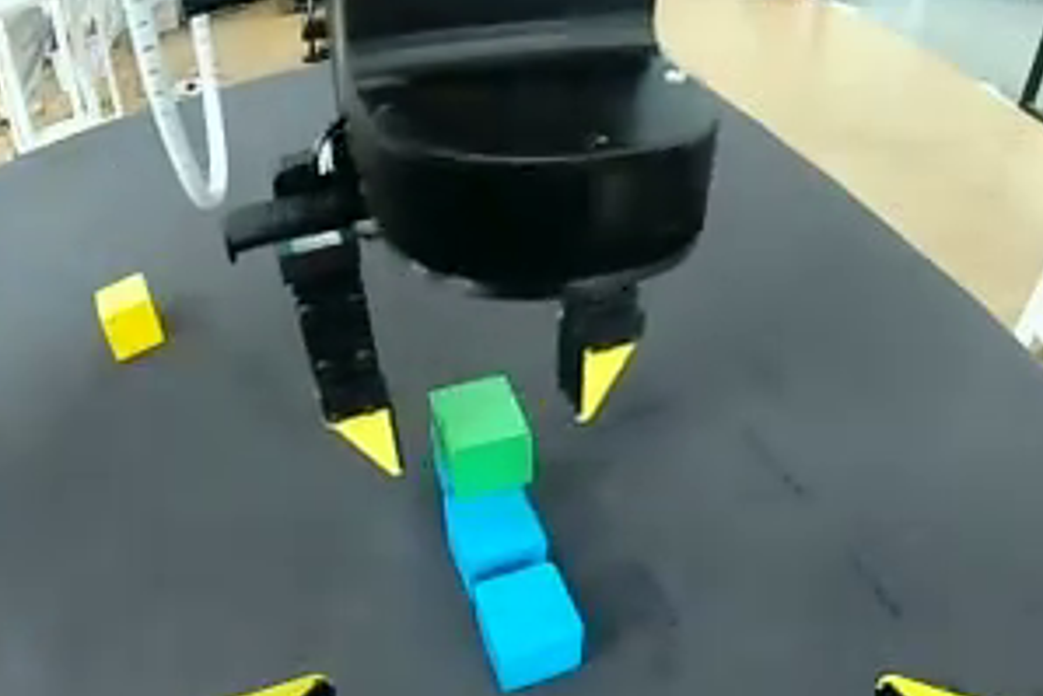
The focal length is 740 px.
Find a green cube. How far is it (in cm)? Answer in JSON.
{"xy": [481, 435], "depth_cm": 25.3}
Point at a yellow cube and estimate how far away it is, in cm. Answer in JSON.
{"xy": [124, 306], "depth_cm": 32.2}
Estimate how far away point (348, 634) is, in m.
0.255
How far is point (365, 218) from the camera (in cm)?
18.3
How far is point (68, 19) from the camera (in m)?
1.686
